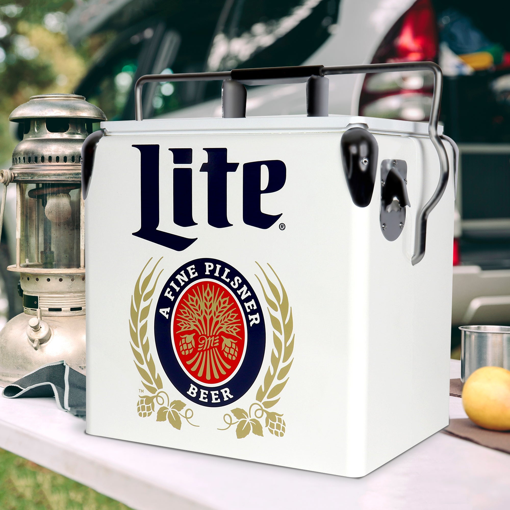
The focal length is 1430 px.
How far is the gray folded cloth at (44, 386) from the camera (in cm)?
166.6
